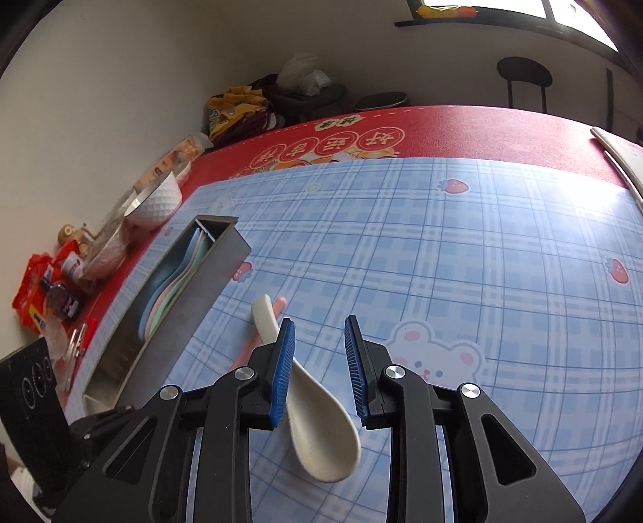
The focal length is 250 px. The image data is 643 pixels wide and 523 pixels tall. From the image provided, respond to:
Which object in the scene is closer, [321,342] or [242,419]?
[242,419]

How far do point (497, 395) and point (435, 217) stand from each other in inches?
5.70

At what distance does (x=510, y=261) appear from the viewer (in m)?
0.137

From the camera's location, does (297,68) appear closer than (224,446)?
No

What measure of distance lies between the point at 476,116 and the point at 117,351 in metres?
0.587

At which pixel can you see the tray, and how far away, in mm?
[189,318], 203 mm

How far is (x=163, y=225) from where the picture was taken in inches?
17.46

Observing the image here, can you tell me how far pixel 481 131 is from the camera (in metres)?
0.243

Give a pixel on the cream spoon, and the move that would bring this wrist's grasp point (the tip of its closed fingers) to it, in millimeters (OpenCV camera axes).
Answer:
[322, 423], offset (2, 48, -13)

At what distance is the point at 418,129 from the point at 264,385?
1.189 ft

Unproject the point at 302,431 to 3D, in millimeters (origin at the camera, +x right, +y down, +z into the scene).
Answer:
(-8, 91, 117)

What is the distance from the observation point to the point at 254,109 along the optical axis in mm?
752

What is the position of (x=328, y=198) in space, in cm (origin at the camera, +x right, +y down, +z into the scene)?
(1.2, -7.3, 26.0)

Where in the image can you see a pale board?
(619, 161)

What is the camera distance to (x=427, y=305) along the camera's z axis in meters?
0.147

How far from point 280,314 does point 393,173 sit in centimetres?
18.6

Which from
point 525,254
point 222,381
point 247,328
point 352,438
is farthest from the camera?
point 247,328

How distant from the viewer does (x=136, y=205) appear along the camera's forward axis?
18.13 inches

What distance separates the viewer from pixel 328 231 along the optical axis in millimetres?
227

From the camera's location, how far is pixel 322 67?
0.894 m
